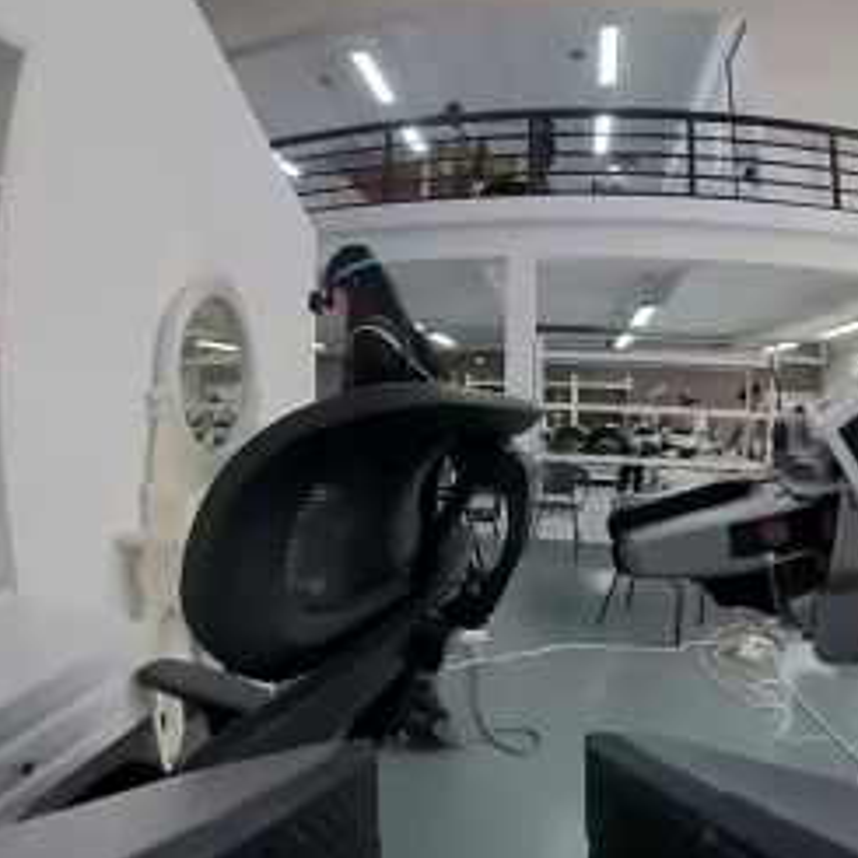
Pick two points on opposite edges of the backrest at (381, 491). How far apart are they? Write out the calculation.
Real span ≈ 21.0 cm
Edges: (187, 611), (524, 404)
Span in the image = √((524 − 187)² + (611 − 404)²) = 395 px
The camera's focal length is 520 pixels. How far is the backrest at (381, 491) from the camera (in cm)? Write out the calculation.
Distance = focal length × real span / span in the image = 520 × 21.0 / 395 = 27.6 cm
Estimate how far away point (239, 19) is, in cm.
421.8
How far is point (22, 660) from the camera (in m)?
0.629
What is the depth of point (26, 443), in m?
1.024
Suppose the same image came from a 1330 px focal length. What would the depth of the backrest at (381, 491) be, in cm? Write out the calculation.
Distance = focal length × real span / span in the image = 1330 × 21.0 / 395 = 70.7 cm
